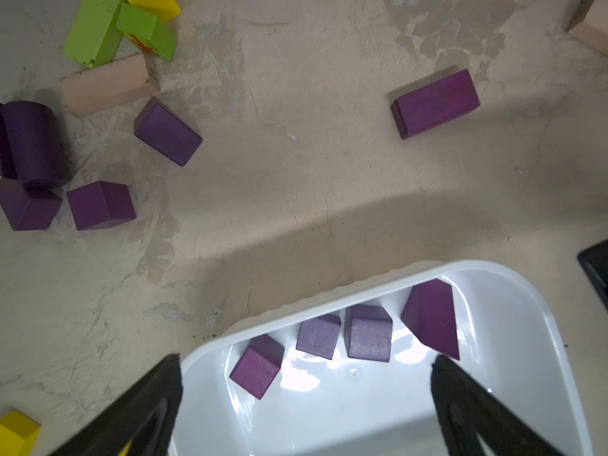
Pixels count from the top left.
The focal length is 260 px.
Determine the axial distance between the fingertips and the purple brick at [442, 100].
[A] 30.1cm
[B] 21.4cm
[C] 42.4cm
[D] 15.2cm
D

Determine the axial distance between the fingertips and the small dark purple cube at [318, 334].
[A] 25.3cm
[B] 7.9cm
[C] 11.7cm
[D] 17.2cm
B

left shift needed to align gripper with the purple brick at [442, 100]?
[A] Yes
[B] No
B

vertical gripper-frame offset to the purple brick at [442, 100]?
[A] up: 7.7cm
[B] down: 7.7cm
A

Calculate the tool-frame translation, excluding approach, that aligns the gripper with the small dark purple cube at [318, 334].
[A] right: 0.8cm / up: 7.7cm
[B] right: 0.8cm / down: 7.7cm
B

